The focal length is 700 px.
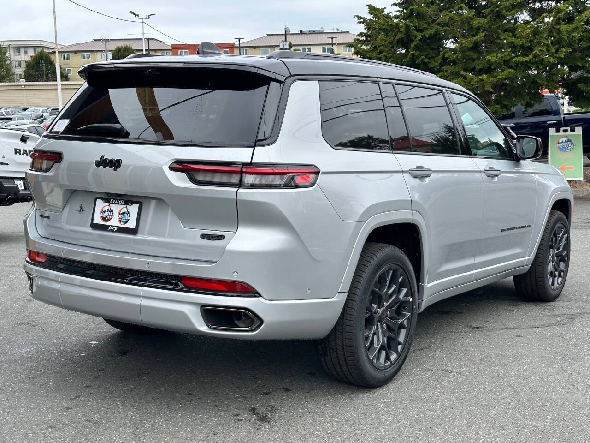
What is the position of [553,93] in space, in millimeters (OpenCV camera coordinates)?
(5500, -2723, 14898)

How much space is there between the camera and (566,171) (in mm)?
14273

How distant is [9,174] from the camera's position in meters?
9.26

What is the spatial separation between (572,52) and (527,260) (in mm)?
9808

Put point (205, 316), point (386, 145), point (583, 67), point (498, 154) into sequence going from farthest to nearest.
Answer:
point (583, 67) > point (498, 154) > point (386, 145) > point (205, 316)

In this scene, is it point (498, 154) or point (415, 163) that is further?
point (498, 154)

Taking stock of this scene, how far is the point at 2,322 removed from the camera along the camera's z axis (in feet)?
17.4

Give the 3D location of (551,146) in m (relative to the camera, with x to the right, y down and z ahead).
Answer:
(5.20, -1.51, 14.18)

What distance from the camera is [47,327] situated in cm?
516

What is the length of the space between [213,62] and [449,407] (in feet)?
7.10

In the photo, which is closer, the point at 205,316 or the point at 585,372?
the point at 205,316

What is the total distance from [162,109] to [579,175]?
1246cm

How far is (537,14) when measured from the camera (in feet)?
48.6

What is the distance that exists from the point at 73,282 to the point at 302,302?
1214 millimetres

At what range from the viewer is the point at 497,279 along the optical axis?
17.5 ft

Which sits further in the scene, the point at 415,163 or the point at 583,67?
the point at 583,67

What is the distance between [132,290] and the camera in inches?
135

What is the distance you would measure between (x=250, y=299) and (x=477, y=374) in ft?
5.53

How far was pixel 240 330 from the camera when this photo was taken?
3.39 m

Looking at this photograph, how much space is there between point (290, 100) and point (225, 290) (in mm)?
997

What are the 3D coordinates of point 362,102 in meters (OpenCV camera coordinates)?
(0.39, -0.68, 4.02)

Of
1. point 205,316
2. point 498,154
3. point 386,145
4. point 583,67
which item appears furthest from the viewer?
point 583,67

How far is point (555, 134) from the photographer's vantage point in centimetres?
1405
